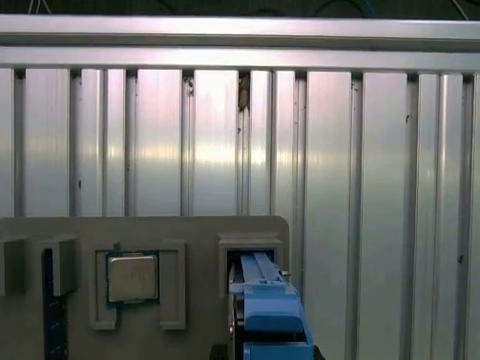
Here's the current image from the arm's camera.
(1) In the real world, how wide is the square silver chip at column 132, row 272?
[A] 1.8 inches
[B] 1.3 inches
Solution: [B]
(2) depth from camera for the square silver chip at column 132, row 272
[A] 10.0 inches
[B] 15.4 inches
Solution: [A]
